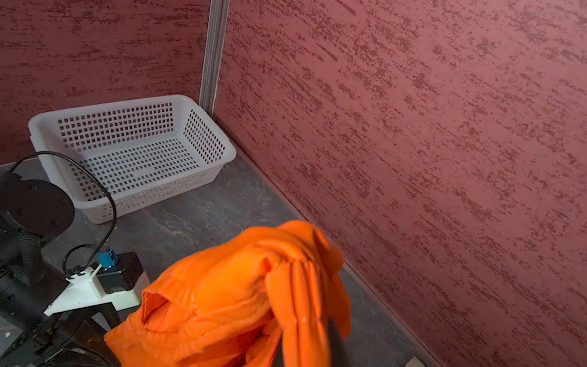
Question: In three-dimensional space, how far apart are the point at column 194, row 65 and the point at column 403, row 183? Use centimeters.
Answer: 66.4 cm

Question: In three-dimensional space, how far apart are the point at column 175, row 146 and the point at column 583, row 268? Use centimeters.
Answer: 87.0 cm

Question: In three-dimensional space, how far apart are the point at column 364, row 170 and the point at column 429, row 47? Use centimeters.
Answer: 25.5 cm

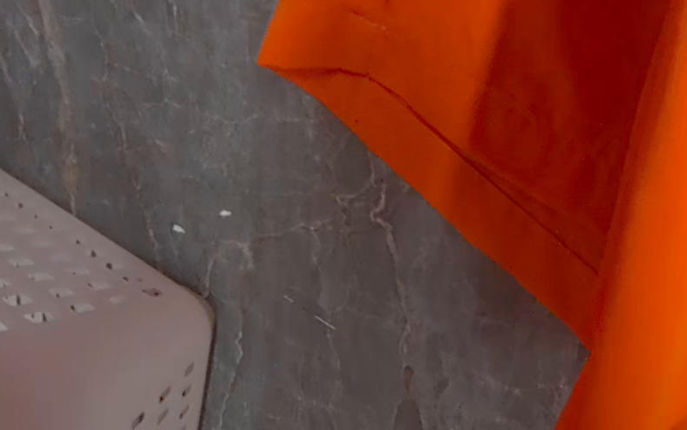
Question: In three-dimensional space, how far apart are the point at column 386, row 221 and the point at column 167, row 189? Use centimeters.
Answer: 10.6 cm

Question: In three-dimensional space, how far apart are the point at column 10, row 101 and the point at column 105, row 349? Use centimeters.
Answer: 14.9 cm

Question: In three-dimensional space, how far apart are the point at column 92, row 412 and the point at column 155, row 390? Use centimeters.
Answer: 3.2 cm

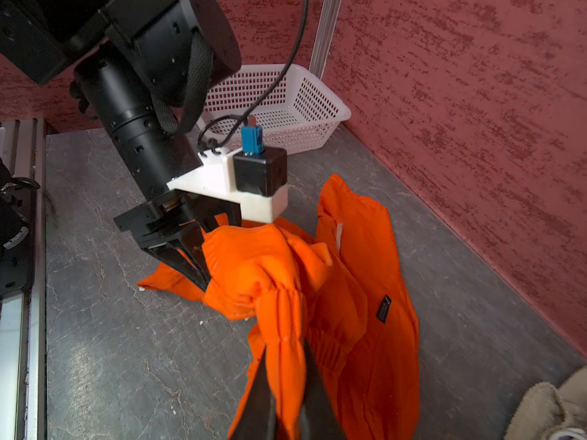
Question: In three-dimensional space, how far apart are the point at column 150, row 283 and the point at column 166, row 414? Use centimeters.
Answer: 15.5 cm

Question: In three-dimensional space, how far apart are the point at column 262, row 377 and the point at column 357, row 374? Use centimeters.
Answer: 31.2 cm

Question: In three-dimensional space, how far apart are the point at column 201, row 417 and the point at column 428, row 39? Use centimeters.
Answer: 71.7 cm

